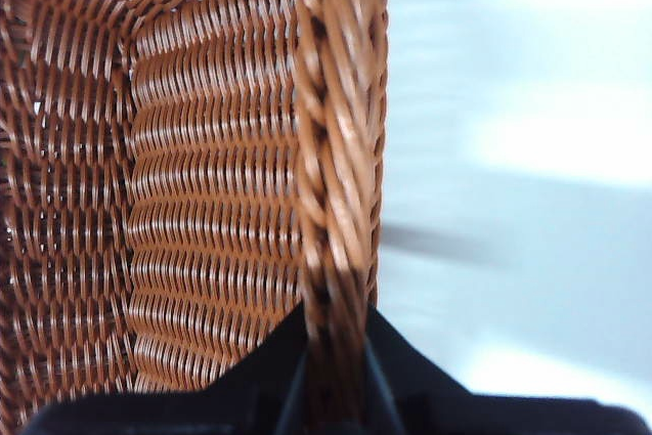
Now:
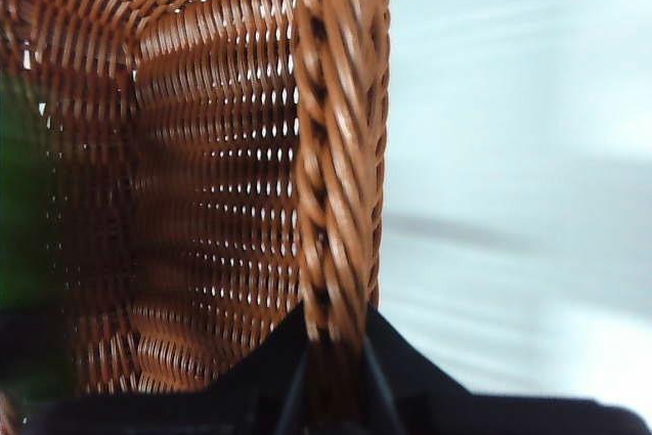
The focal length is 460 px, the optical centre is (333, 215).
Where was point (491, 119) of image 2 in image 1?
hidden
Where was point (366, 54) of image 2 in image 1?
moved
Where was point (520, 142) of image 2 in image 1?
hidden
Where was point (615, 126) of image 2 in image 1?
[466, 91]
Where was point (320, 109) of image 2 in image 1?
moved
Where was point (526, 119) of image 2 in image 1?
hidden
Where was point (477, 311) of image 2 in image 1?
hidden
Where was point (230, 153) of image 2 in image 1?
moved
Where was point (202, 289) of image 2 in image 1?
moved
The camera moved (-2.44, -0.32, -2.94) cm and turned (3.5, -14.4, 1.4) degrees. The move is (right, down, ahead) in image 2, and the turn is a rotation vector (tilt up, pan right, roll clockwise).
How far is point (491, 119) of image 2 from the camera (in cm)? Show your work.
In image 1: hidden, so can't triangulate
Depth by eye ≈ 25.1 cm
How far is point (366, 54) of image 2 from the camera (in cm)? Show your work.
In image 1: it moved, so can't triangulate
Depth by eye ≈ 9.5 cm
